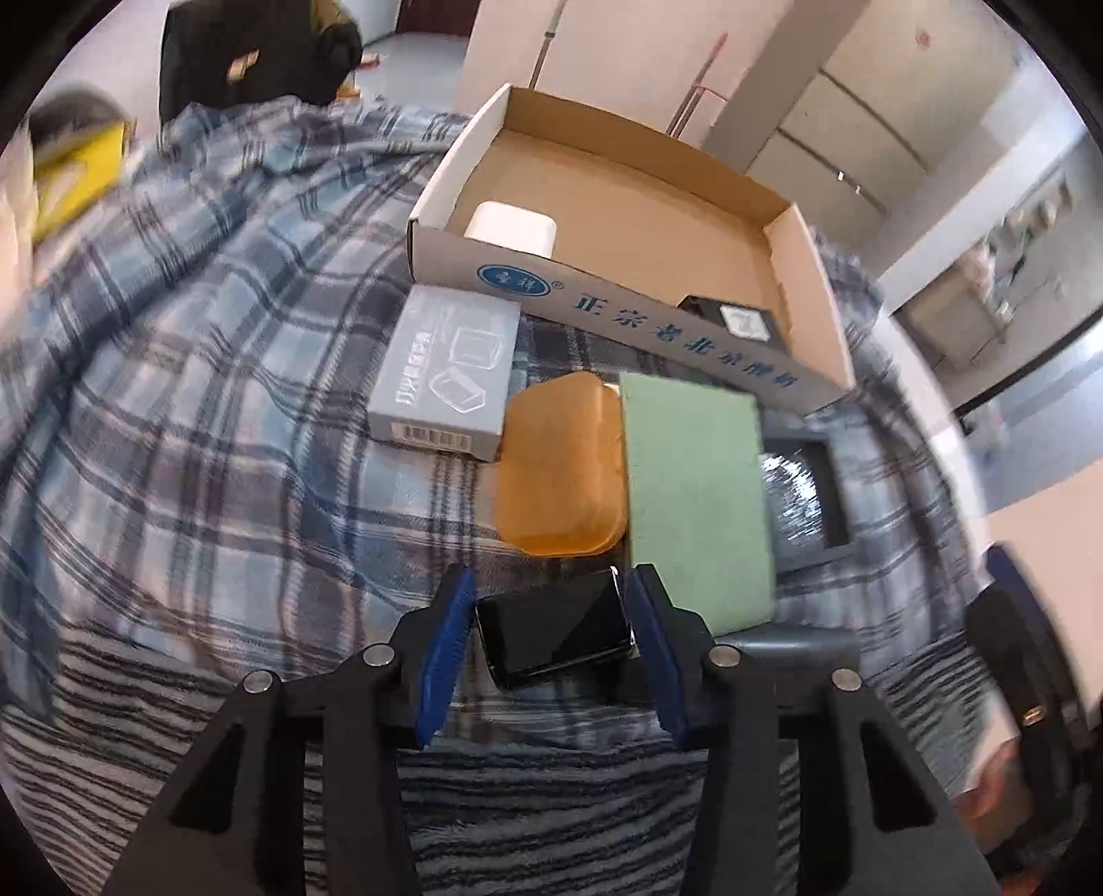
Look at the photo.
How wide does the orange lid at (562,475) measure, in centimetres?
I'd put it at 4.5cm.
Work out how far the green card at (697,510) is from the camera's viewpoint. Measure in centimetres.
It's 14.2cm away.
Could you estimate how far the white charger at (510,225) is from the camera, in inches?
It's about 6.7in away.
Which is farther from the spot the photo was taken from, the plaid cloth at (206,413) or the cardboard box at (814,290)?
The cardboard box is further.
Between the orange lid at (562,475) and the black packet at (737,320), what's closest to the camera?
The orange lid is closest.
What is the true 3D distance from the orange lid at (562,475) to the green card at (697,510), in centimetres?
approx 5.1cm
